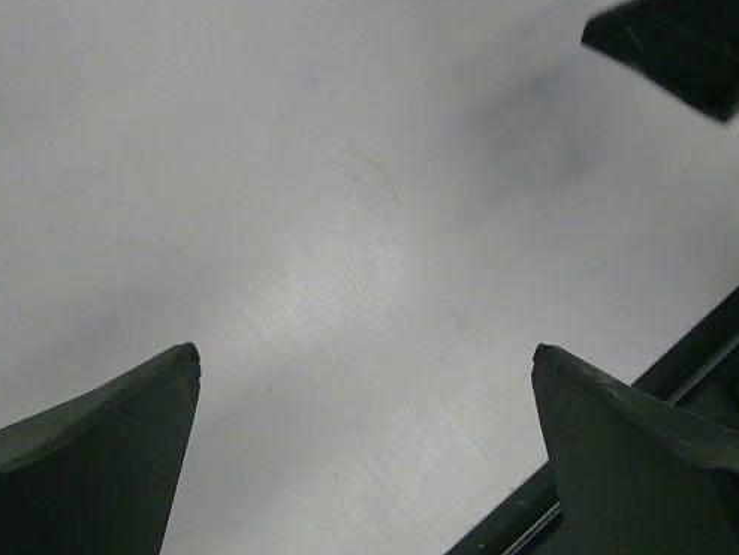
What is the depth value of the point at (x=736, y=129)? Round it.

47 cm.

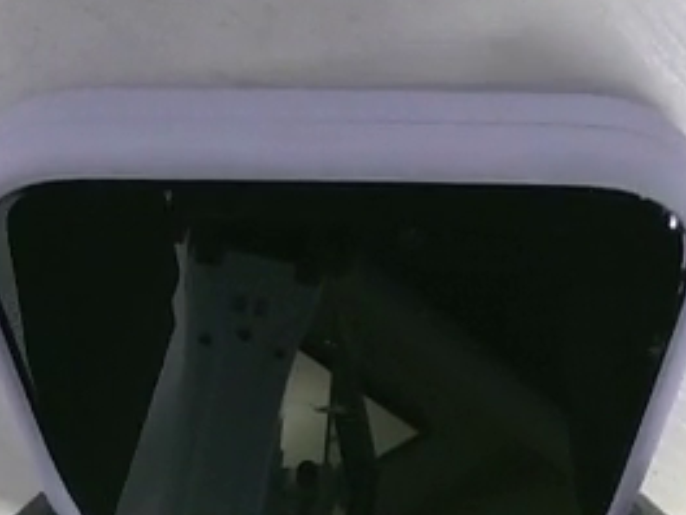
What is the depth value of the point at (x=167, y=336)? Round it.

11 cm.

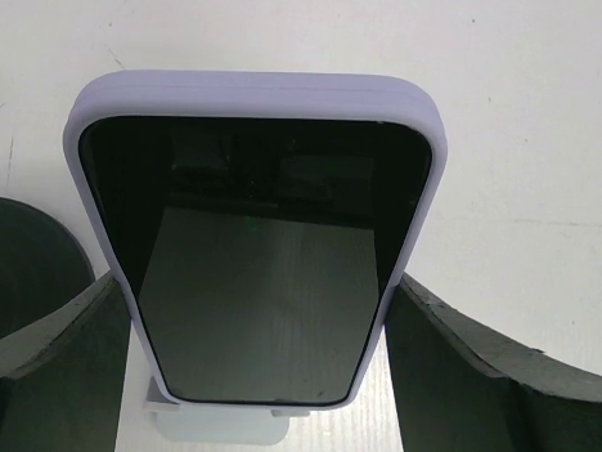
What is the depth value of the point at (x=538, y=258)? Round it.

30 cm.

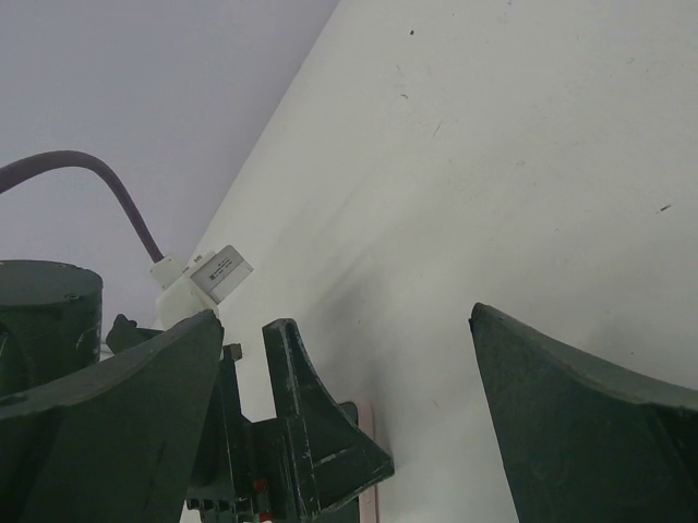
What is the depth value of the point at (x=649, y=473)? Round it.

6 cm.

